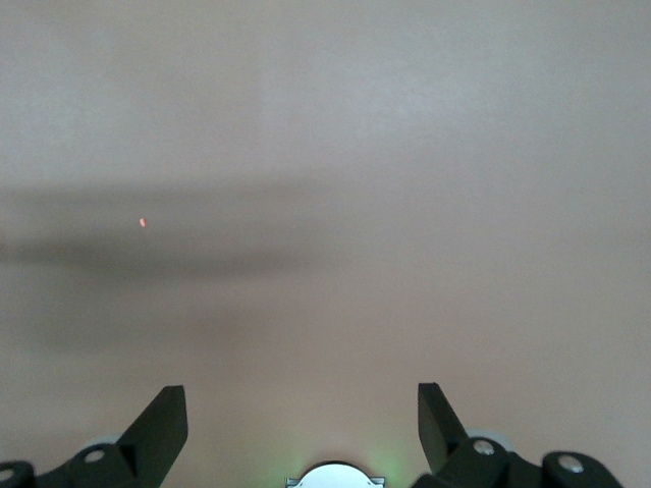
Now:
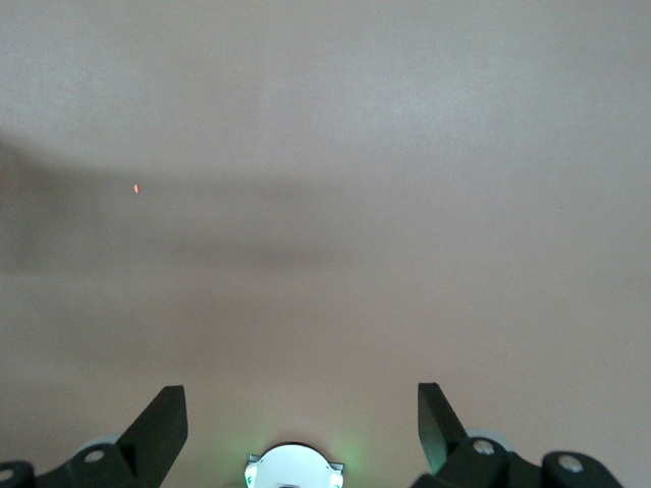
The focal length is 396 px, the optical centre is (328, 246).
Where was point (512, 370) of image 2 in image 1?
[547, 362]
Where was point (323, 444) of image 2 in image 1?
[361, 460]
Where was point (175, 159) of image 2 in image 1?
[179, 187]
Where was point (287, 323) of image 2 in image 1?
[312, 341]
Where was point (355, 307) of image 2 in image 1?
[379, 317]
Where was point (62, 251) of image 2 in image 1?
[73, 293]
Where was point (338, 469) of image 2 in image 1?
[380, 483]
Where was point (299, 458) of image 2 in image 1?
[339, 478]
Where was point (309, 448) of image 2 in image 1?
[347, 466]
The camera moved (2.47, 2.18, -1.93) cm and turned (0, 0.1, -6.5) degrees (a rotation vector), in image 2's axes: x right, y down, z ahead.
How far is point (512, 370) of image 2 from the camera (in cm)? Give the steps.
In image 1: (547, 362)
Lens distortion: small
With the camera's turn undone = (547, 362) rotated by (0, -0.1, 6.5) degrees = (532, 386)
Shift in x = 532 − 512 = 20 px
Pixels from centre = 532 − 328 = 204 px
Depth = (focal length × move right − pixels from centre × move ahead) ÷ shift = (396 × 2.47 − 204 × (-1.93)) ÷ 20 = (978.12 − (-393.72)) ÷ 20 = 1371.84 ÷ 20 = 68.6 cm
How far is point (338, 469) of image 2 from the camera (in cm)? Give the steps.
In image 1: (380, 483)
Lens distortion: small
With the camera's turn undone = (380, 483) rotated by (0, -0.1, 6.5) degrees = (352, 487)
Shift in y = 487 − 469 = 18 px
Pixels from centre = 487 − 246 = 241 px
Depth = (focal length × move down − pixels from centre × move ahead) ÷ shift = (396 × 2.18 − 241 × (-1.93)) ÷ 18 = (863.28 − (-465.13)) ÷ 18 = 1328.41 ÷ 18 = 73.8 cm
